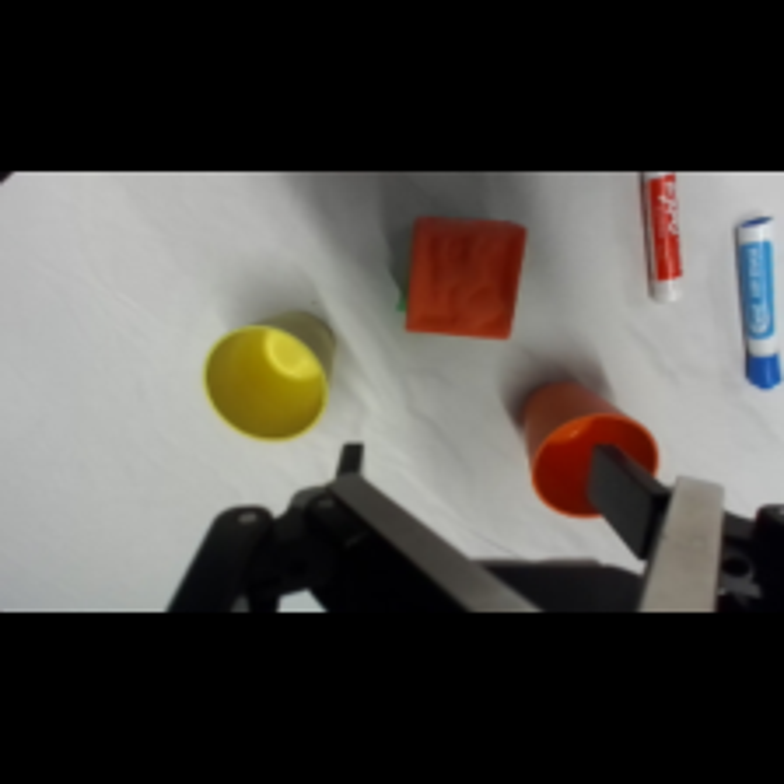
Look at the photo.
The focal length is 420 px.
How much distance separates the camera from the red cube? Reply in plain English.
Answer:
The estimated depth of the red cube from the camera is 21.4 cm.
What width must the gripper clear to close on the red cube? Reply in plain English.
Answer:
The red cube has a width of 5.3 cm.
